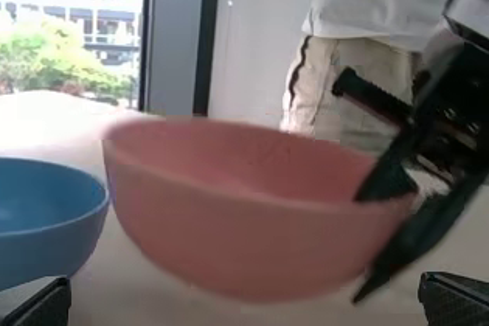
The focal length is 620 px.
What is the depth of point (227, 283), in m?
0.248
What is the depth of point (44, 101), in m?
0.890
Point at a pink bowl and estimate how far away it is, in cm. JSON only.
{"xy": [244, 208], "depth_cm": 22.1}
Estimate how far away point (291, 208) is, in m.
0.217
